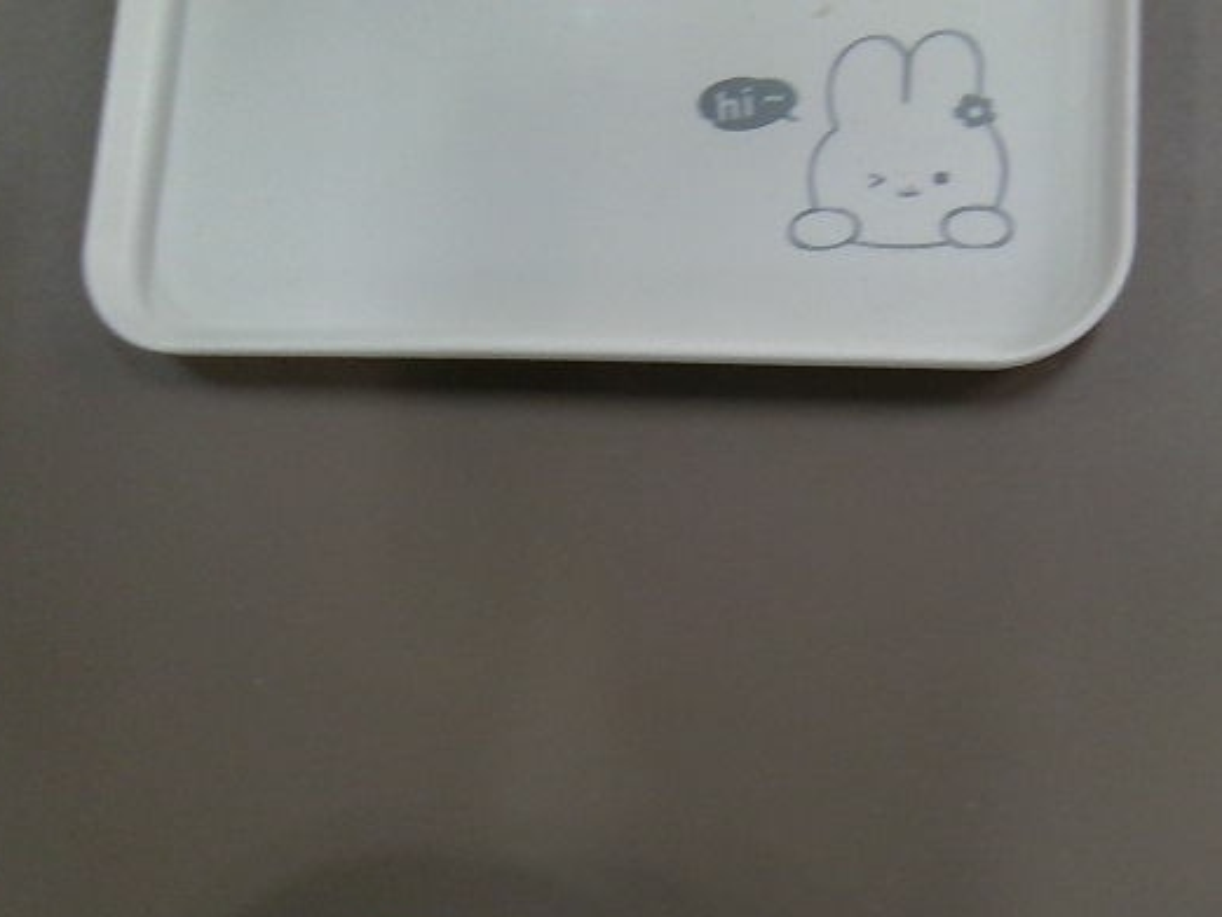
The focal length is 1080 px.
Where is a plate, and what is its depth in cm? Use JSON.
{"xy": [735, 181], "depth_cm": 30.5}
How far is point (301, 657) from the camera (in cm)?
31.4
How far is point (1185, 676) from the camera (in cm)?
26.8
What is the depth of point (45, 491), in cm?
33.7
